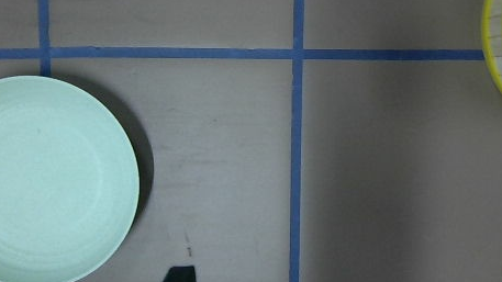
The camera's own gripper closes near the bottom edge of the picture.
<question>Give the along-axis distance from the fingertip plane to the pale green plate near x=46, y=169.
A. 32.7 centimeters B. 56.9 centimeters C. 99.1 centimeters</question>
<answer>A</answer>
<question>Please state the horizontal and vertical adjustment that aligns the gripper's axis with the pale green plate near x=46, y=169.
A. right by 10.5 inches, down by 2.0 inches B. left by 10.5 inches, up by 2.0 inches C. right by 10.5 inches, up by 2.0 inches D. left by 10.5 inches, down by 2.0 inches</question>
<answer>D</answer>
